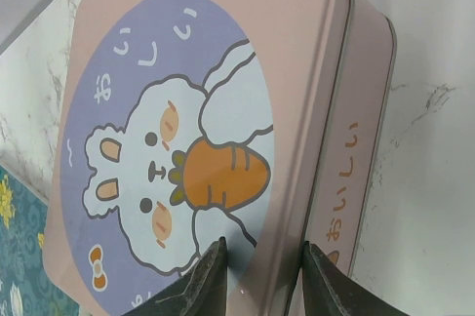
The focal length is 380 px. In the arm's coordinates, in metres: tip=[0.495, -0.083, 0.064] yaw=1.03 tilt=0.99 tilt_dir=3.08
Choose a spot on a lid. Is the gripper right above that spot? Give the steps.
Lid: at (200, 76)
Spot straight below the gripper: (266, 253)
Offset right in the picture: about -0.031 m
Offset up in the picture: about 0.073 m
Picture right, in the arm's axes = (cos(yaw), sin(yaw)) = (cos(1.03), sin(1.03)) = (0.515, 0.857)
Picture up, in the arm's axes = (-sin(yaw), cos(yaw)) = (-0.857, 0.515)
Move = offset right * picture right + offset up * picture up = -0.031 * (0.515, 0.857) + 0.073 * (-0.857, 0.515) = (-0.079, 0.011) m
Target = tip + move = (0.495, -0.083) + (-0.079, 0.011) = (0.416, -0.072) m
Length of the move = sqrt((-0.079)^2 + 0.011^2) = 0.080 m
Lined up (within 0.02 m)? 0.080 >= 0.02, so no
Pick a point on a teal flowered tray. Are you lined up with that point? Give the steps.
Teal flowered tray: at (12, 286)
Spot straight below the gripper: (266, 253)
Offset right in the picture: about -0.420 m
Offset up in the picture: about -0.088 m
Picture right, in the arm's axes = (cos(yaw), sin(yaw)) = (cos(1.03), sin(1.03)) = (0.515, 0.857)
Picture up, in the arm's axes = (-sin(yaw), cos(yaw)) = (-0.857, 0.515)
Move = offset right * picture right + offset up * picture up = -0.420 * (0.515, 0.857) + (-0.088) * (-0.857, 0.515) = (-0.141, -0.405) m
Target = tip + move = (0.495, -0.083) + (-0.141, -0.405) = (0.354, -0.488) m
Length of the move = sqrt((-0.141)^2 + (-0.405)^2) = 0.429 m
Lined up (within 0.02 m)? 0.429 >= 0.02, so no
